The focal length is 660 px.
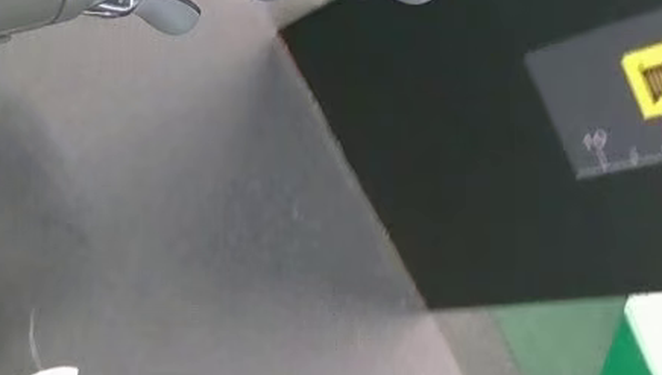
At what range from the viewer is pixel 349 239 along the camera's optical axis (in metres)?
0.249

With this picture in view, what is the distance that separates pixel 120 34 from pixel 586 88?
0.455 feet

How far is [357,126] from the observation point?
247 millimetres

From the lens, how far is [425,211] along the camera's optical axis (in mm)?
250

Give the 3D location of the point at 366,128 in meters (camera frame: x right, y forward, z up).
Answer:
(0.013, 0.245, 0.022)

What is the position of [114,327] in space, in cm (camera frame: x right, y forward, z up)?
(-5.7, 17.0, -3.7)

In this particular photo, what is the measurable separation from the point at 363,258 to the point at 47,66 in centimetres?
13.6

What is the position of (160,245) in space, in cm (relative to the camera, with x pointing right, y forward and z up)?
(-4.9, 18.6, -1.7)

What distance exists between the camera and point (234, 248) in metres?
0.206

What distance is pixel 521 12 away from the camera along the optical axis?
0.197 meters

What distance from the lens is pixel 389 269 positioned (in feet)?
0.863

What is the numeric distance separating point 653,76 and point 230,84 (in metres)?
0.127

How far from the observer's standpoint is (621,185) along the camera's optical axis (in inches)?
8.16

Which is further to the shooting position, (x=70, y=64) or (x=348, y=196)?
(x=348, y=196)

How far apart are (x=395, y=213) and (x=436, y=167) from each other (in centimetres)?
2.9

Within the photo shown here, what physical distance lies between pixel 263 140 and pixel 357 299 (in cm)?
6.9

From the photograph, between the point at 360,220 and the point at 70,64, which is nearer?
the point at 70,64

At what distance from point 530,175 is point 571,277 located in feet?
0.127

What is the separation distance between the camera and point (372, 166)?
252 mm

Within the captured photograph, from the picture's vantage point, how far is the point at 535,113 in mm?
210
